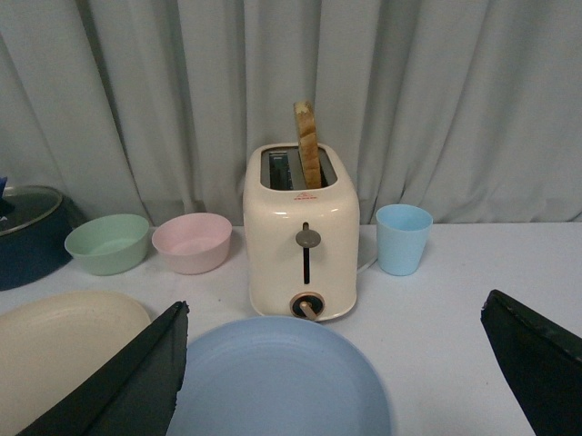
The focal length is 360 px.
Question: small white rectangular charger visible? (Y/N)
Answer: N

